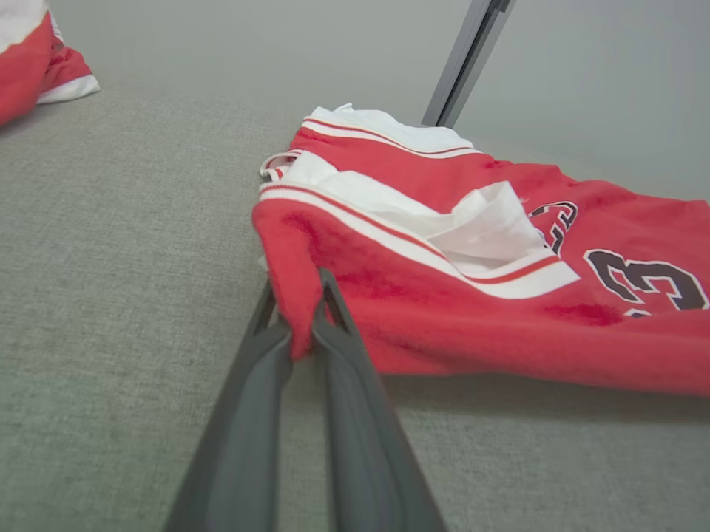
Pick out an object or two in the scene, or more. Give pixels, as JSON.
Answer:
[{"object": "garment", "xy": [504, 296]}]

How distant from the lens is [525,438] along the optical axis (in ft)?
0.518

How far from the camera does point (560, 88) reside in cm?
68.5

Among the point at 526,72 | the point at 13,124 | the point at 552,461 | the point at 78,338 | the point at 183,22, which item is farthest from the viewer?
the point at 526,72

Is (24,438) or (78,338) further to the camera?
(78,338)

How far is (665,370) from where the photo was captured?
0.156 metres

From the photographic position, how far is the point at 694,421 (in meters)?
0.192

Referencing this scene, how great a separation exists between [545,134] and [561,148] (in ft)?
0.161

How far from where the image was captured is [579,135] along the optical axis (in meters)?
0.750

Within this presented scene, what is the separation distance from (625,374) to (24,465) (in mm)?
215

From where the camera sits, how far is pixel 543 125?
73.1cm

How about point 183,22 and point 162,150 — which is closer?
point 162,150

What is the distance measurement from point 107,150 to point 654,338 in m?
0.302

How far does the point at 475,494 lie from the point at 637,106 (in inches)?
33.23

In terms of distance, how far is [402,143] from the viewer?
0.930 feet

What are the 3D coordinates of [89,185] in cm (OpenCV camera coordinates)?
(-14.8, -4.5, 18.4)

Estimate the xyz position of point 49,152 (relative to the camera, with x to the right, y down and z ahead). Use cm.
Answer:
(-18.6, -7.0, 19.6)

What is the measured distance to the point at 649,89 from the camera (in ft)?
2.273
